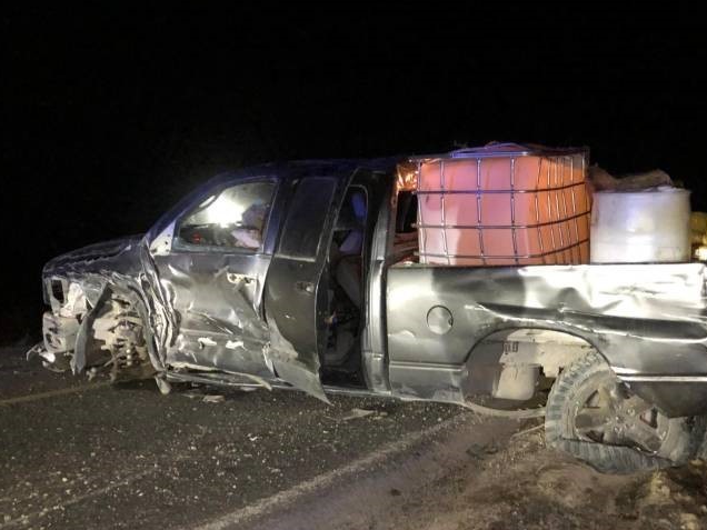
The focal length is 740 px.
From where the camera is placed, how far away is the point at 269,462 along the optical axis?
185 inches

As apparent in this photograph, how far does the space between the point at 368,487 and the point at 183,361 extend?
1.85 meters

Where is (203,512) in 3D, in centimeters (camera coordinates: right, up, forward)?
(-80, -133, 407)

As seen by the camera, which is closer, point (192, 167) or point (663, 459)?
point (663, 459)

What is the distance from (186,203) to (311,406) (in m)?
1.79

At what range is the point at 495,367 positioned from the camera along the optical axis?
14.5ft

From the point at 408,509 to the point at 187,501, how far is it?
4.05 ft

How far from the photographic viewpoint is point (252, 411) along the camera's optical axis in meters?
5.68

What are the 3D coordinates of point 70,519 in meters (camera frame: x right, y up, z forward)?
(-1.49, -1.35, 4.05)

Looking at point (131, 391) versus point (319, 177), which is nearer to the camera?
point (319, 177)

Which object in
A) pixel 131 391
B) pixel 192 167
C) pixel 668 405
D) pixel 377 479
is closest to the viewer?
pixel 668 405

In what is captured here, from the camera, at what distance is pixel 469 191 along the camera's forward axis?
4216mm

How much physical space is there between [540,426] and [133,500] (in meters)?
2.66

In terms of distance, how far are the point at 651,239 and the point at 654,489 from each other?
4.48 ft

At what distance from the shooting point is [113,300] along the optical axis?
5.98m

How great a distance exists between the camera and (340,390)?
483cm

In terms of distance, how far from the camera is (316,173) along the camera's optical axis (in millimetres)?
4980

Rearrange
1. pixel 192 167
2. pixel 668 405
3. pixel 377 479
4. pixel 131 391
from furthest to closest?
pixel 192 167
pixel 131 391
pixel 377 479
pixel 668 405

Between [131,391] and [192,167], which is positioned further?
[192,167]

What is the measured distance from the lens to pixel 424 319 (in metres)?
4.38

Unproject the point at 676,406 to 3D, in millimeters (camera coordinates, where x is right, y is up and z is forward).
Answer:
(1654, -724, 3707)

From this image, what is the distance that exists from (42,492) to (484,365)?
8.69 ft

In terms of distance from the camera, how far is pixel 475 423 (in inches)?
208
